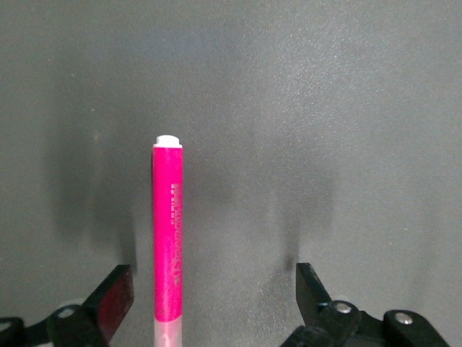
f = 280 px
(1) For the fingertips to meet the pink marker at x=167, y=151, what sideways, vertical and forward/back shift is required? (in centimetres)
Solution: 2 to the left; 8 up; 2 back
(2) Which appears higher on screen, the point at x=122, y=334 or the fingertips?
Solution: the fingertips
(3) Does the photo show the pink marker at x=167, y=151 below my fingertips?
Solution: no
